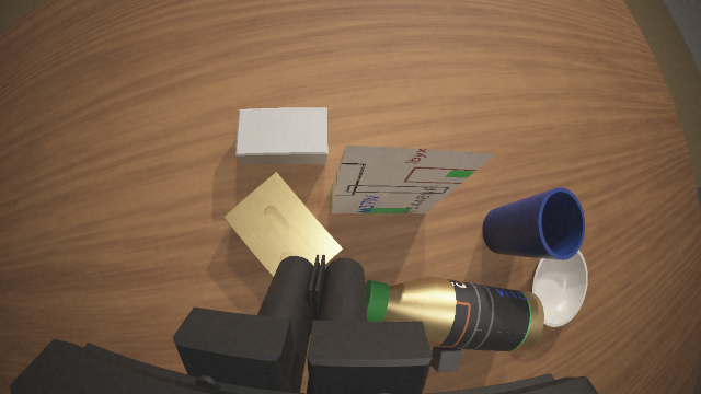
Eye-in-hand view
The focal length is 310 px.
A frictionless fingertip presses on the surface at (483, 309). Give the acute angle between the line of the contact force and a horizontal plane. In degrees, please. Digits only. 67
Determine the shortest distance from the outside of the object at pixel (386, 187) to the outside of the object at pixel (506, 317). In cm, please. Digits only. 5.3
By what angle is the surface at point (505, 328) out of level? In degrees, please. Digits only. 6
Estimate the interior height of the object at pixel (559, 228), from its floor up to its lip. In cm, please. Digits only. 7.9
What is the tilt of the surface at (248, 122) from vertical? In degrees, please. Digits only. 90
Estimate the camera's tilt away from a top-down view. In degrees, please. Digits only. 11
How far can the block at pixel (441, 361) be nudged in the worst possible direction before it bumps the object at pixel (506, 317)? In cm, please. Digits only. 0.5
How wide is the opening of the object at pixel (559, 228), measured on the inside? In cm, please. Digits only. 4.5
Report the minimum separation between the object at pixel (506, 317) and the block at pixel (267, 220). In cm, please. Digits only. 2.9
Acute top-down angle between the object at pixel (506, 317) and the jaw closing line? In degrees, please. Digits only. 11
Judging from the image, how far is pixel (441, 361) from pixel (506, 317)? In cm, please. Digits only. 6.4
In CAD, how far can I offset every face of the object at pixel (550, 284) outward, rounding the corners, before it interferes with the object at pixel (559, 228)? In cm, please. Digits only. 1.7
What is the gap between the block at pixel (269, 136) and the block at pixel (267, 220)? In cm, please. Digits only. 1.2
